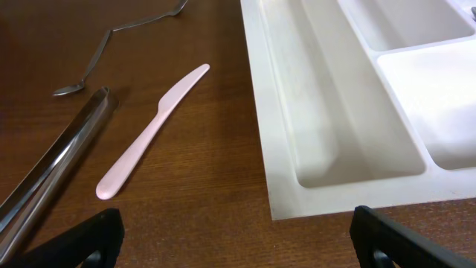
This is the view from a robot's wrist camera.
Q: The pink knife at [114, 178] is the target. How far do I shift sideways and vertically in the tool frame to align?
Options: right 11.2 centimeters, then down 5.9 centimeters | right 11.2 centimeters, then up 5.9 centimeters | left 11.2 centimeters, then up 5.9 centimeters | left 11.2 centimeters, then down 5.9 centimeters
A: left 11.2 centimeters, then down 5.9 centimeters
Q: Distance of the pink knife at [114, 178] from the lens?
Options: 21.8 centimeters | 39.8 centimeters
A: 21.8 centimeters
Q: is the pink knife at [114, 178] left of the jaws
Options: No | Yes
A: Yes
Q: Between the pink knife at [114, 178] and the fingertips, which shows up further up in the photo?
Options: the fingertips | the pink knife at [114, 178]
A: the pink knife at [114, 178]
